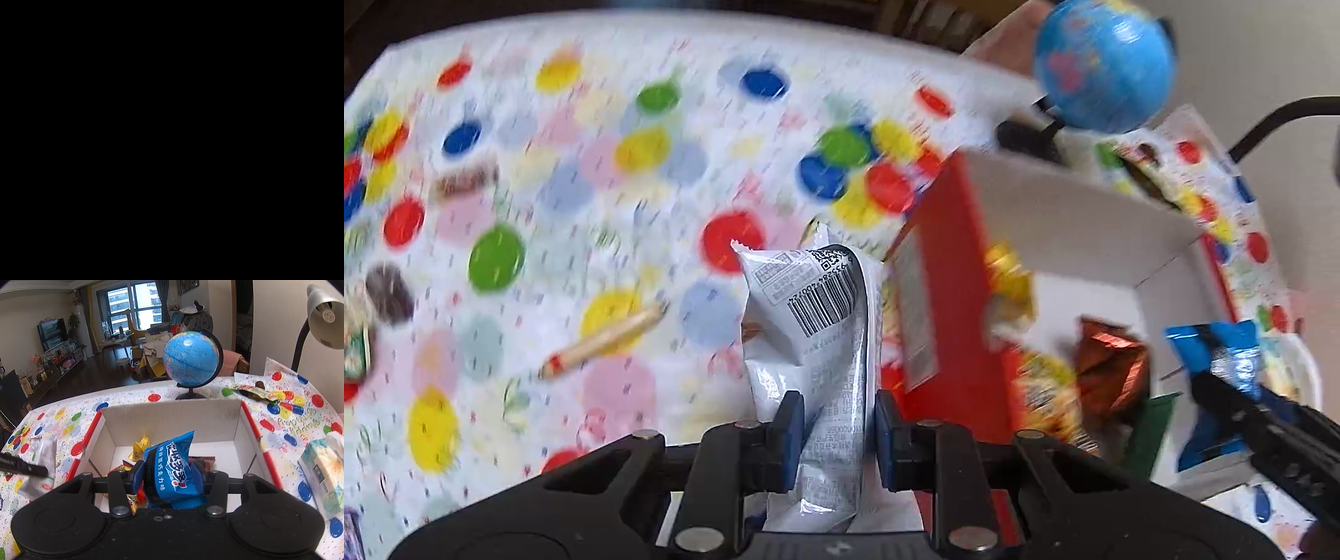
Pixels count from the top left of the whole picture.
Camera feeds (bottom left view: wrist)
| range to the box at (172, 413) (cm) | 29.8 |
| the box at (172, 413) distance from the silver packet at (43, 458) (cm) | 24.3 |
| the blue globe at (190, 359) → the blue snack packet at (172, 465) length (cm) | 26.2 |
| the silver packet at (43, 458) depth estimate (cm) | 19.4 |
